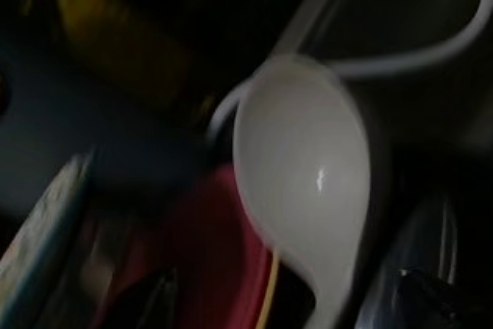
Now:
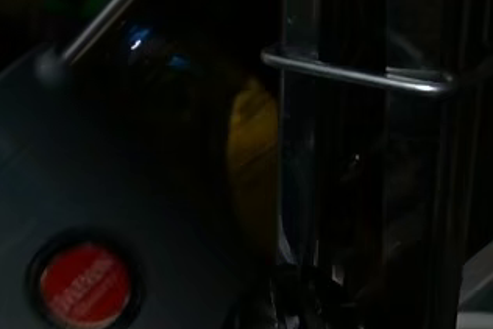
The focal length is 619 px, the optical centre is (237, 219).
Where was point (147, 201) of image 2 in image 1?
out of view
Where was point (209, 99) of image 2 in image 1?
out of view
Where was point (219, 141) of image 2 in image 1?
[57, 20]
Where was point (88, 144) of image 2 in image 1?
out of view
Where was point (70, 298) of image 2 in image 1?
out of view
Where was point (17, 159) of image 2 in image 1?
out of view
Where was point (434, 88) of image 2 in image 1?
moved
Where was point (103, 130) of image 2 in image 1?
out of view
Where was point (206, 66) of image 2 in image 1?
out of view
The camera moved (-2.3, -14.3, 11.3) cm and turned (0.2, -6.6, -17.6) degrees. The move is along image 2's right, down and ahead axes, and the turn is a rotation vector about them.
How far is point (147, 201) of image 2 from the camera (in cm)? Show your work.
In image 1: out of view, so can't triangulate
Depth by eye ≈ 28.0 cm
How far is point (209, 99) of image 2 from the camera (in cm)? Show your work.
In image 1: out of view, so can't triangulate
Depth by eye ≈ 40.8 cm
